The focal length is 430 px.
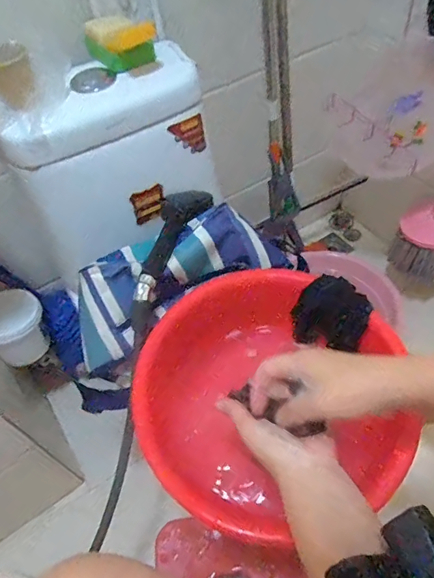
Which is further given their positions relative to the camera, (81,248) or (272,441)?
(81,248)

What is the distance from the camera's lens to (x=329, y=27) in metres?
0.963

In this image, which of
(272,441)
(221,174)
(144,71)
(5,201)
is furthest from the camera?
(221,174)

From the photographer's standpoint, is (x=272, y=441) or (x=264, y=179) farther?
(x=264, y=179)

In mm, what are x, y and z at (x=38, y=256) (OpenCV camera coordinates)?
(-377, -68, 900)

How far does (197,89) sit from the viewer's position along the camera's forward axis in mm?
704

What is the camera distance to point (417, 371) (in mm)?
351

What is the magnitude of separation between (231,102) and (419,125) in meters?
0.449

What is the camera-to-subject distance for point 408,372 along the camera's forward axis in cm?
35.3

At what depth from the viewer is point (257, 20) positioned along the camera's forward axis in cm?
86.3

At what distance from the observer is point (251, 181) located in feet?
3.668

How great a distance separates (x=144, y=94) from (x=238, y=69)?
0.351 m

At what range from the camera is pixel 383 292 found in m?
1.142

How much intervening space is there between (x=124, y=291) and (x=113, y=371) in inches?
4.95

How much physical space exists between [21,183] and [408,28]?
33.99 inches

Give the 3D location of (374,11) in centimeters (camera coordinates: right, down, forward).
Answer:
(33.4, -59.0, 90.7)

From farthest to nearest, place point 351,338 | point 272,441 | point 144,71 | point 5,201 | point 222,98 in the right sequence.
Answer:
point 222,98, point 5,201, point 144,71, point 351,338, point 272,441

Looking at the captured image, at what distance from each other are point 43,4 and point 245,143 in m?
0.509

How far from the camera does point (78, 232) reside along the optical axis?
35.05 inches

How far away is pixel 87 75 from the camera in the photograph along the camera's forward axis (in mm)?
648

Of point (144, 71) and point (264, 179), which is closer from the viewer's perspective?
point (144, 71)

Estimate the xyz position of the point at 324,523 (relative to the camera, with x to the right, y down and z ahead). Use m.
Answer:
(0.083, 0.181, 0.328)

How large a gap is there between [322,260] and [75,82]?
0.774m
